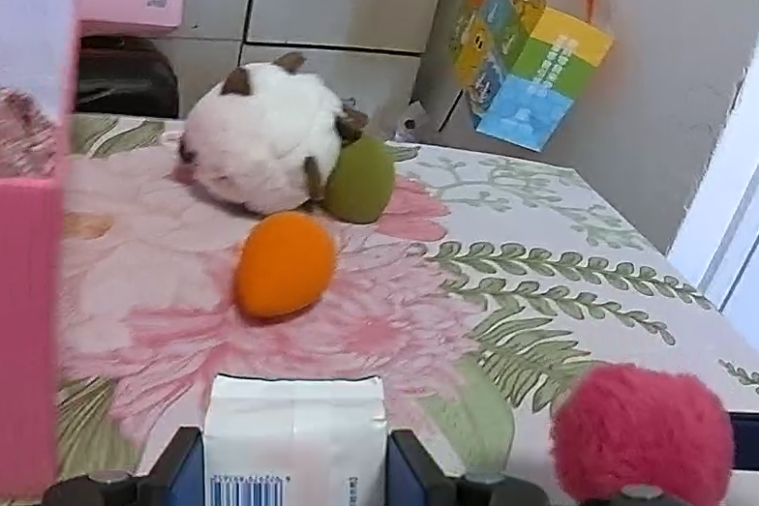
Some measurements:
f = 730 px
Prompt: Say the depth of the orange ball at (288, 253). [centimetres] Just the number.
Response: 29.3

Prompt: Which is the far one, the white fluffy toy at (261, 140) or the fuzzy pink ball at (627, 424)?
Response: white fluffy toy

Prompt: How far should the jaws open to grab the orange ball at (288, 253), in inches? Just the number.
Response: 1.5

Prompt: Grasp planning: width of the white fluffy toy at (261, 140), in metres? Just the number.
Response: 0.078

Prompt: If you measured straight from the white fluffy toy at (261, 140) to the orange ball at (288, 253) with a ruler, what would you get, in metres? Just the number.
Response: 0.074

